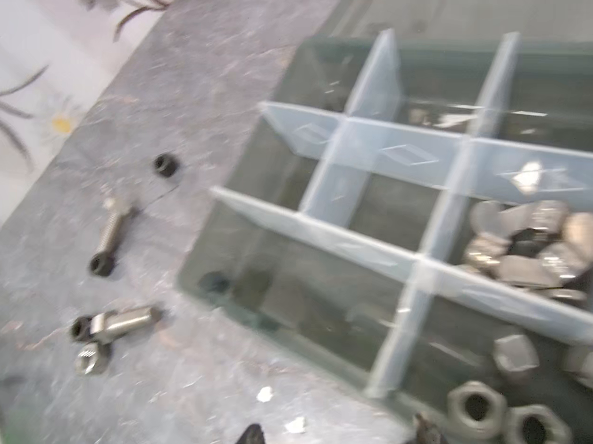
Judged from the camera's view, is the sentence 'the silver hex nut near (475, 402) is not on the gripper's right' false or true?
[1] true [2] false
2
Suppose one were moved onto the camera's line of sight to the other, both keeping their distances. Which of the silver hex nut near (475, 402) or the black nut near (101, 266) would do the blocking?
[1] the silver hex nut [2] the black nut
1
With a dark bar growing down from the image's top, would the black nut near (101, 266) stay uncovered longer than the silver hex nut near (475, 402)?
[1] yes [2] no
2
Moving straight from the camera at a steady speed, which of the silver hex nut near (475, 402) or the black nut near (101, 266) would be reached sooner?
[1] the silver hex nut [2] the black nut
1
The black nut near (101, 266) is not as close as the silver hex nut near (475, 402) to which side edge of the photo, right or left?
[1] right [2] left
1
